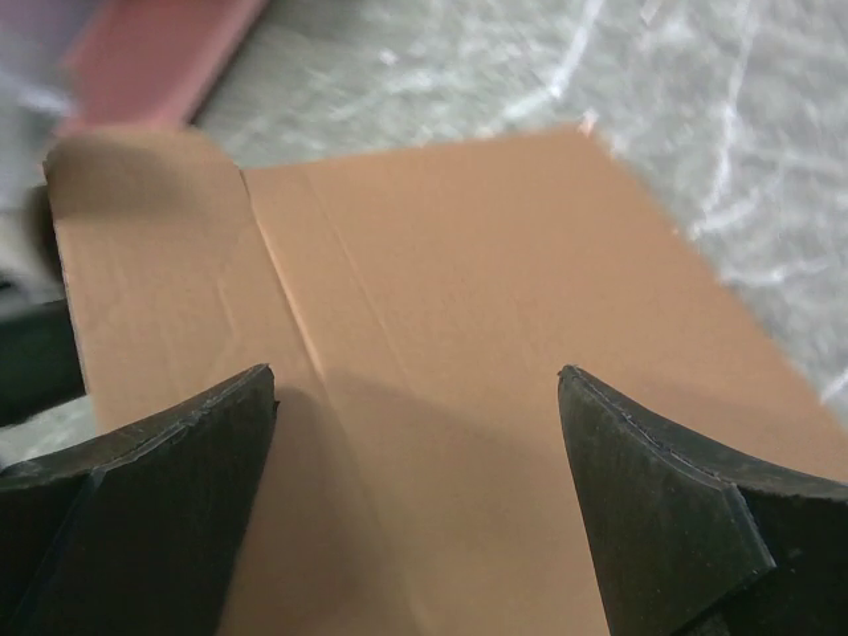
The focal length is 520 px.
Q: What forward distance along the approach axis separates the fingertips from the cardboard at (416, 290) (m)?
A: About 0.059m
